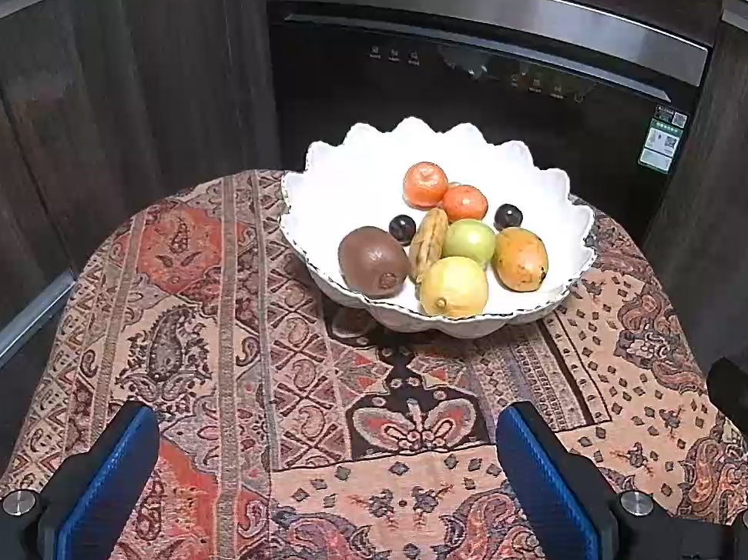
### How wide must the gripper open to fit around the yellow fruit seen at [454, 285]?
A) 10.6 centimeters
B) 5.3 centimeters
B)

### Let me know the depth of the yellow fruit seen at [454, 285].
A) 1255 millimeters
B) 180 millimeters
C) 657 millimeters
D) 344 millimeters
D)

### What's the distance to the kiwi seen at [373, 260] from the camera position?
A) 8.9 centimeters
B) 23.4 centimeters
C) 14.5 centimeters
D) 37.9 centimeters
D)

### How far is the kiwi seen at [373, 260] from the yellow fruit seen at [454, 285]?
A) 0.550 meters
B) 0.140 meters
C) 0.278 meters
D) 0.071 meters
D)

